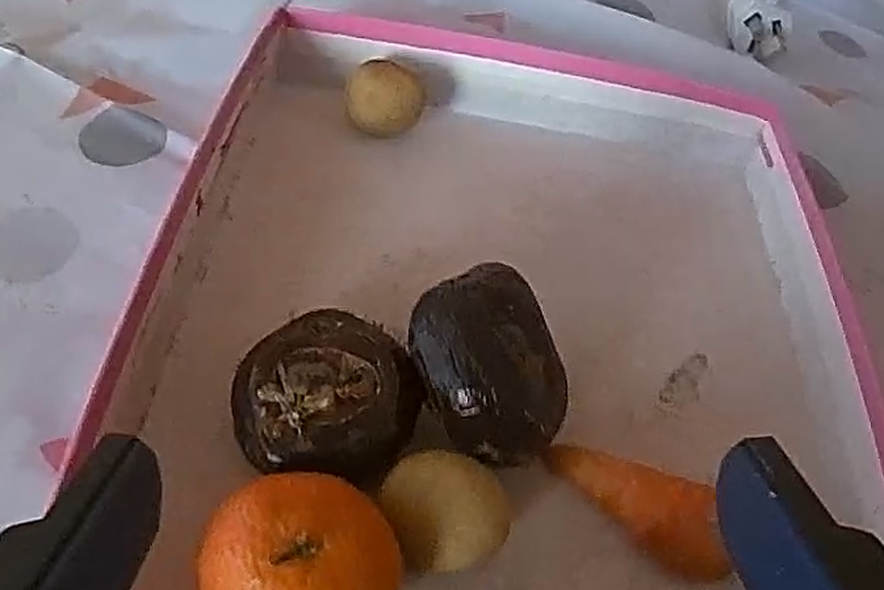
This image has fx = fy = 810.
Which half of the frame is the worse place to drop a tool that must not touch the carrot at (x=641, y=511), left or right? right
Does `assert z(the small tan fruit at (x=381, y=95)) >= z(the carrot at (x=641, y=511))` pass, with z the distance along the camera's optical axis? yes
To reach the small tan fruit at (x=381, y=95) starting at the carrot at (x=641, y=511), which would be the wrong way to move in the image, left or right? right
Would the carrot at (x=641, y=511) have a smaller row number than the small tan fruit at (x=381, y=95) in an image array where row 0 is the top? no
